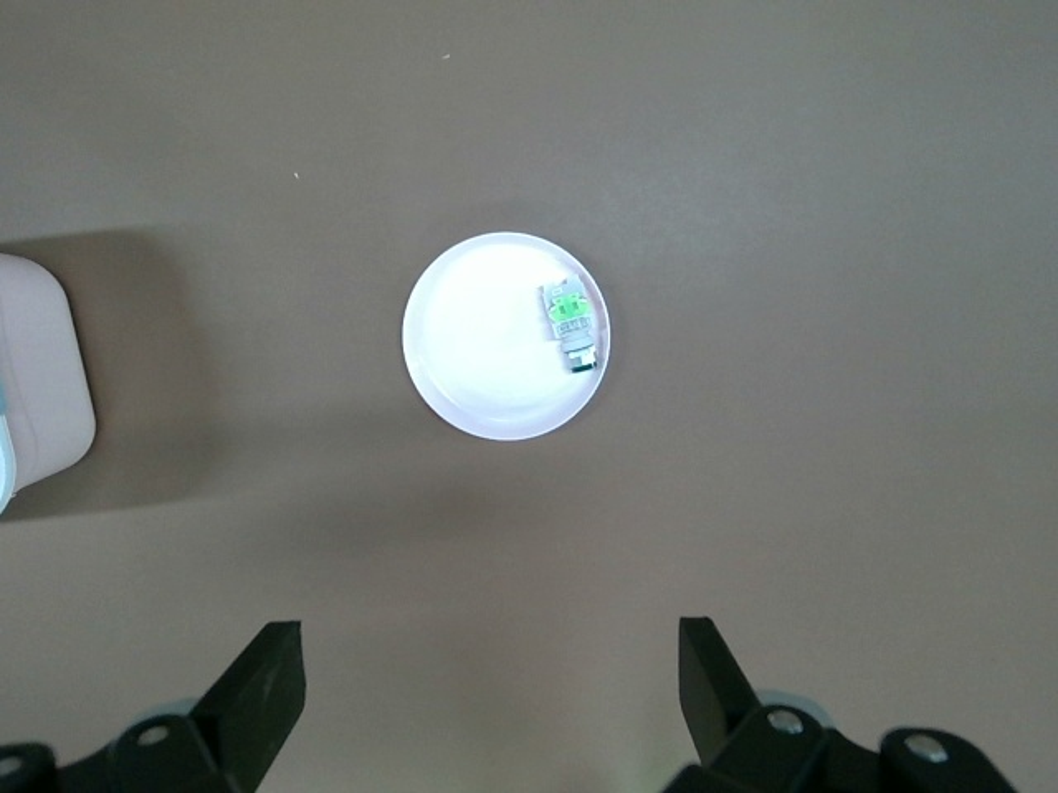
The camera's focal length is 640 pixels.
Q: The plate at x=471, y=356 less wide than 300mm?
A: yes
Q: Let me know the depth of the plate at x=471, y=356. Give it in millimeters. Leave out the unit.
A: 584
